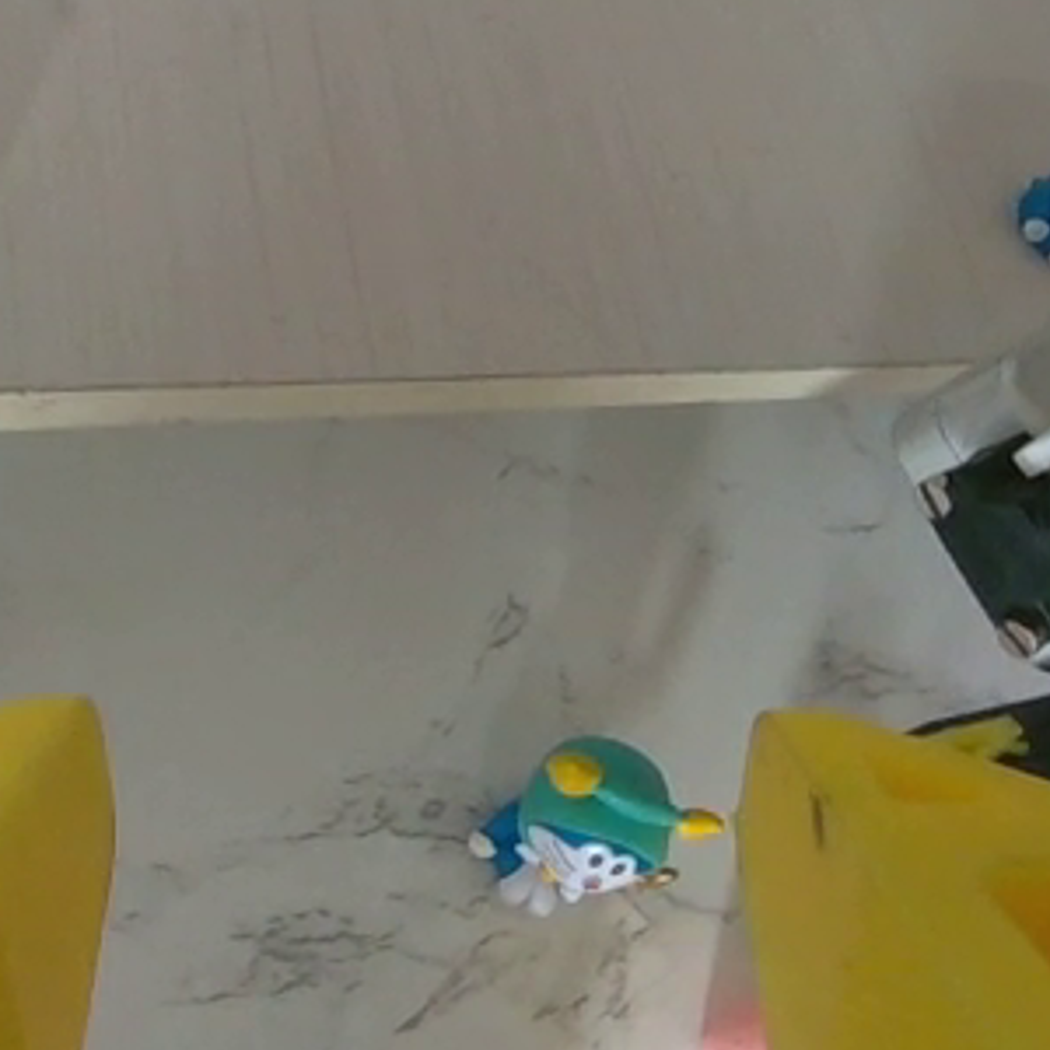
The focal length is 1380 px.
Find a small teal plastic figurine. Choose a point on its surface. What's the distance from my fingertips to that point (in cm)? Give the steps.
Where the fingertips would meet: at (432, 778), depth ≈ 9.5 cm
Small teal plastic figurine: at (589, 827), depth ≈ 24.6 cm
Forward = object depth - fingertip depth = 24.6 - 9.5 = 15.1 cm
Right of the fingertips ≈ 3.0 cm
Down from the fingertips ≈ 5.6 cm
Distance = sqrt(forward^2 + right^2 + down^2) = sqrt(15.1^2 + 3.0^2 + 5.6^2) = 16.4 cm
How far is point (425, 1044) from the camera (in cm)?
25.8
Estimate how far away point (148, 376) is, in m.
0.226
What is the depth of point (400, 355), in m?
0.246
